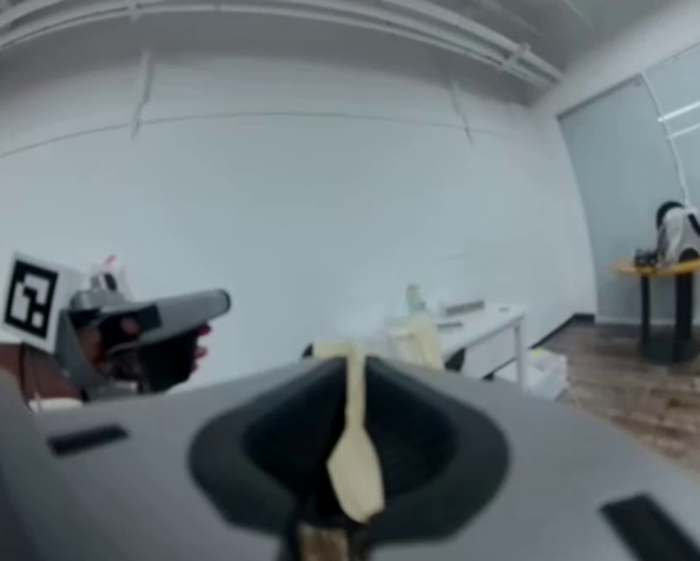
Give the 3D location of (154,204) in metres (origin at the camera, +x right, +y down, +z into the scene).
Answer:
(-1.063, -0.371, 1.115)

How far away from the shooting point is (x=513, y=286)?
2000 millimetres

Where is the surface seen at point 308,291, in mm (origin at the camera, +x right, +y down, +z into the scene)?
(-234, 64, 1416)

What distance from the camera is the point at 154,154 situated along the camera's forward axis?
1087 millimetres

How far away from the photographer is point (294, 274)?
1.388 meters

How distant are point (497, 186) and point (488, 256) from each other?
66.5 centimetres

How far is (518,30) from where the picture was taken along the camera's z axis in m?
1.546

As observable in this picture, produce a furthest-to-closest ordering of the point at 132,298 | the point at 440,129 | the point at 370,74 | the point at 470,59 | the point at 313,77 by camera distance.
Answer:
the point at 470,59 → the point at 440,129 → the point at 370,74 → the point at 313,77 → the point at 132,298

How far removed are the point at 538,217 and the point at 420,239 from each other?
156.7 cm

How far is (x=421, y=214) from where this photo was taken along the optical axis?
1.661m

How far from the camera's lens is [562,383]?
4.724 ft

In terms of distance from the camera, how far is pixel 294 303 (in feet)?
4.572

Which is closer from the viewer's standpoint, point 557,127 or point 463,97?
point 463,97

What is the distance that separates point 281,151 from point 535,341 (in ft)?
8.928

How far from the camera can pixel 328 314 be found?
4.783 ft

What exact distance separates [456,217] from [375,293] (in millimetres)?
876

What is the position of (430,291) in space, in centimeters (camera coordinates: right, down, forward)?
(54.6, 8.2, 169.0)

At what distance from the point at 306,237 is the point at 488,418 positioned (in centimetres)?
139.4

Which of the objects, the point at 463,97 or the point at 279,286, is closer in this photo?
the point at 279,286

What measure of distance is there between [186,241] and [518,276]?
8.296 ft

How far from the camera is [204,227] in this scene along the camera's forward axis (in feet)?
3.989

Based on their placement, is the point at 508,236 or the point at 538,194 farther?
the point at 538,194

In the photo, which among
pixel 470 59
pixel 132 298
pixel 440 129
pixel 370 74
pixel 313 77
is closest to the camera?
pixel 132 298
